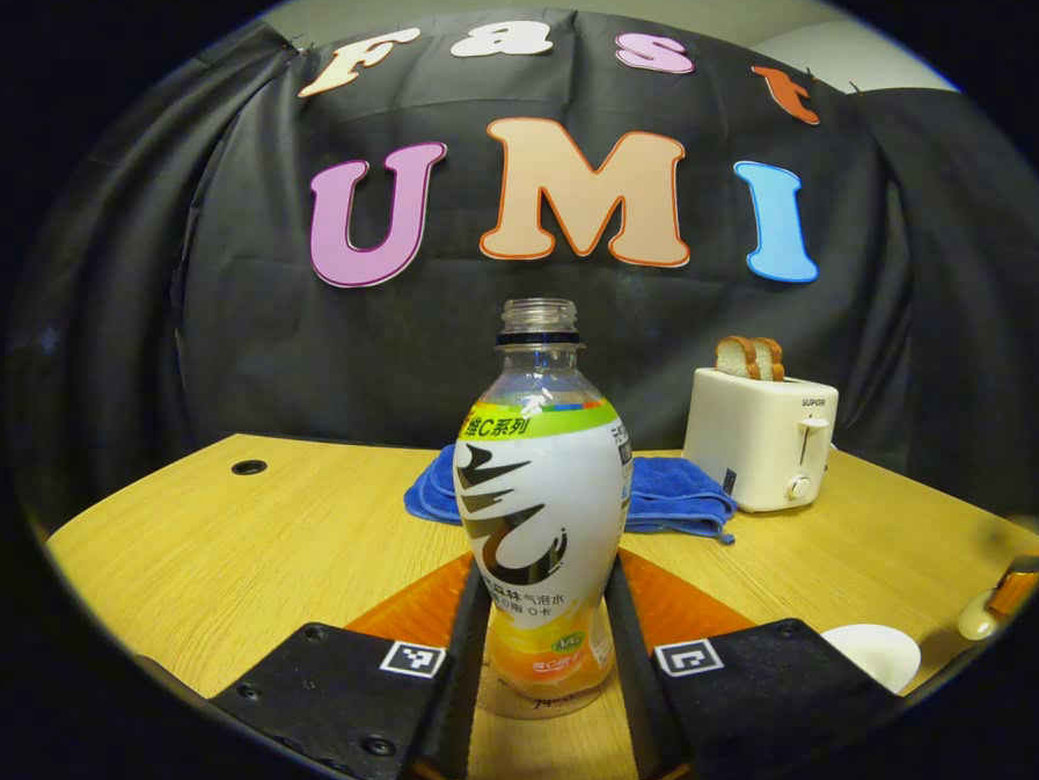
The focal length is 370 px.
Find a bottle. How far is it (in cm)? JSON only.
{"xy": [543, 457], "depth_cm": 9.1}
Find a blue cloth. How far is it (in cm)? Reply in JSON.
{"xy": [677, 497], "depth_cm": 35.5}
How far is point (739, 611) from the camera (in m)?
0.195
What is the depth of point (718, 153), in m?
0.543
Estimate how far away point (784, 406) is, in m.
0.321
